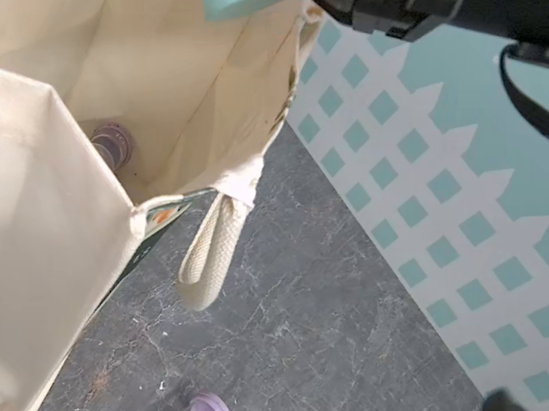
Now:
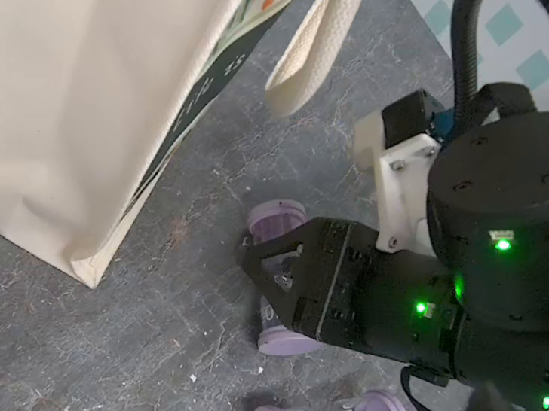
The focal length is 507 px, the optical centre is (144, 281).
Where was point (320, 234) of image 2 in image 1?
moved
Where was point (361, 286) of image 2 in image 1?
moved
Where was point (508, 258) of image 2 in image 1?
moved
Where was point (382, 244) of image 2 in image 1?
moved
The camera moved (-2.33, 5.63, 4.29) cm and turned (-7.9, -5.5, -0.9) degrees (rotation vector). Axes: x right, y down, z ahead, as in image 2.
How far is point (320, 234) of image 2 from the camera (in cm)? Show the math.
Match in image 1: it moved, so can't triangulate
Estimated depth ~ 27.6 cm
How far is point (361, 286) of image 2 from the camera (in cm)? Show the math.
Match in image 1: it moved, so can't triangulate
Estimated depth ~ 26.4 cm
